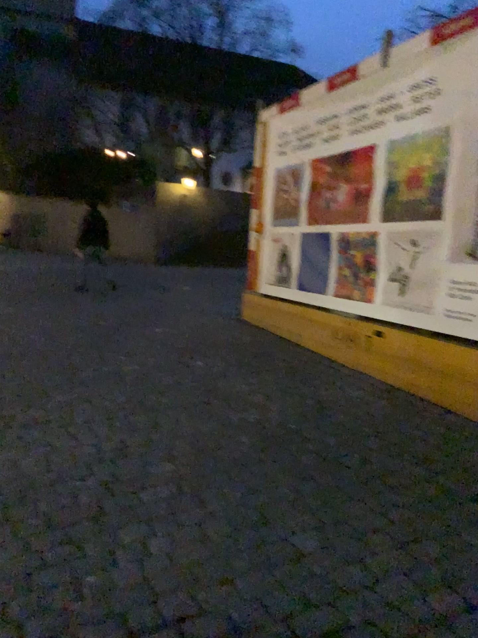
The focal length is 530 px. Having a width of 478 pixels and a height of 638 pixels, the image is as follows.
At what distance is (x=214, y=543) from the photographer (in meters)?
2.13

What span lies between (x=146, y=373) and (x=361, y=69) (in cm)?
320

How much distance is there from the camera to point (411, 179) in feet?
13.1

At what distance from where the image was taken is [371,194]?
4.40 metres

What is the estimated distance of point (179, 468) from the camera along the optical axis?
275 centimetres

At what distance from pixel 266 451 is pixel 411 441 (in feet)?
2.82

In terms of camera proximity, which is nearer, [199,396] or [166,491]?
[166,491]

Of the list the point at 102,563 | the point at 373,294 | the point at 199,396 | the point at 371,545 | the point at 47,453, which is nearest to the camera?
the point at 102,563

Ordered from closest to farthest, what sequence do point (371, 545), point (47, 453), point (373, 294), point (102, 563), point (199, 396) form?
1. point (102, 563)
2. point (371, 545)
3. point (47, 453)
4. point (199, 396)
5. point (373, 294)

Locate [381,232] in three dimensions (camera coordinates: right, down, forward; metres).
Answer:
(1.16, -0.65, 4.29)

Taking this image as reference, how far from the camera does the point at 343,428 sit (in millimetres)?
3264

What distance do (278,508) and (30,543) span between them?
1.06 meters

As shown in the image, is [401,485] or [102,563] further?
[401,485]

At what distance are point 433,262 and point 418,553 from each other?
2208mm

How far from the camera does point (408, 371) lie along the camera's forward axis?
13.0 ft

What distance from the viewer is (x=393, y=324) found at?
13.6 feet

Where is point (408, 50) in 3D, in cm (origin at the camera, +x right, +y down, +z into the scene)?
(128, -197, 399)

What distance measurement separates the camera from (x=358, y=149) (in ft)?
15.1

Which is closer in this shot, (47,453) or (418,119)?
(47,453)

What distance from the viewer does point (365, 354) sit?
4406 mm

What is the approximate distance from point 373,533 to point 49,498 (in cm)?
146

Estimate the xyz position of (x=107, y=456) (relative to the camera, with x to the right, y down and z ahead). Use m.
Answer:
(-0.71, 0.78, 2.87)

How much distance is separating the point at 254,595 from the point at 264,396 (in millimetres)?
2062
